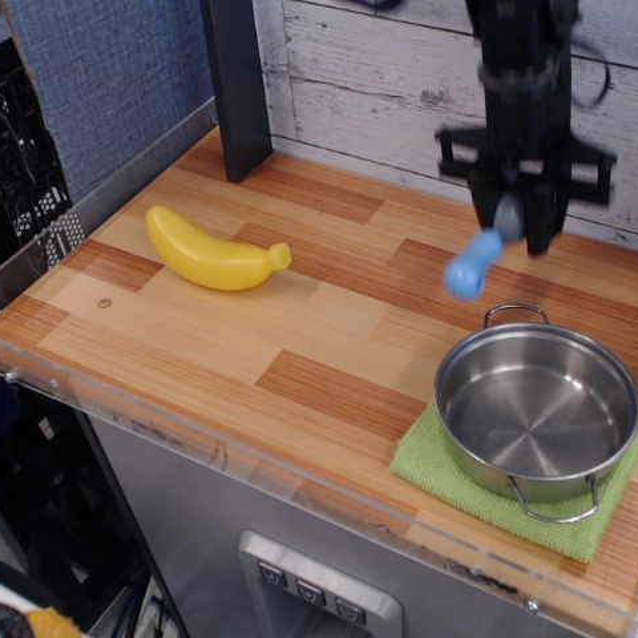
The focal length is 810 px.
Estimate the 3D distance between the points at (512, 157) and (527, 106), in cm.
3.2
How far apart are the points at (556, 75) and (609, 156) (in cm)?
5.1
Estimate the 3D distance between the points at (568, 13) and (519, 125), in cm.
5.8
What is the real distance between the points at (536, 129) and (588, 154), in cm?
3.2
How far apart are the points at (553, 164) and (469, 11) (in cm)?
8.8
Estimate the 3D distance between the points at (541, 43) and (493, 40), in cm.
2.3
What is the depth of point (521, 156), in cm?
42.6
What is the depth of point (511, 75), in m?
0.40
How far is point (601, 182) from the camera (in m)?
0.42
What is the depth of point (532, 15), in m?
0.37
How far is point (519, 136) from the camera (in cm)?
41.8
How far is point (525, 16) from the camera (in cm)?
37.3
